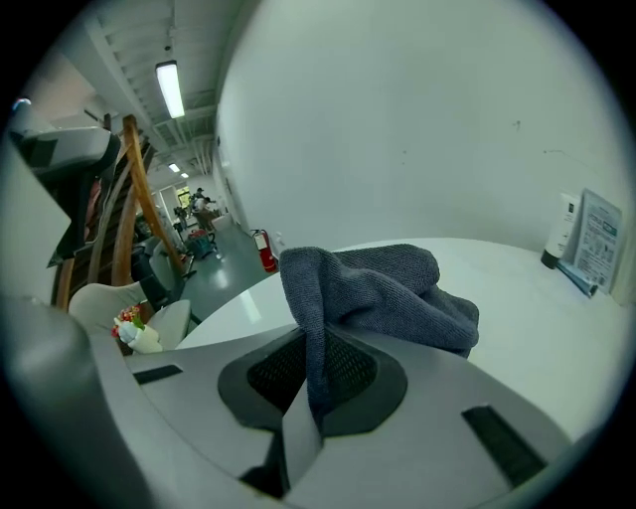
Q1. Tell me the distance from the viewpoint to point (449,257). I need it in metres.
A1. roughly 0.169 m

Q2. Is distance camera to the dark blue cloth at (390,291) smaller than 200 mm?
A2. yes

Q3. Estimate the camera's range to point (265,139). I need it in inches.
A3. roughly 29.8 in

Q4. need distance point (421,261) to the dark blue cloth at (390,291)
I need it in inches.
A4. roughly 1.5 in

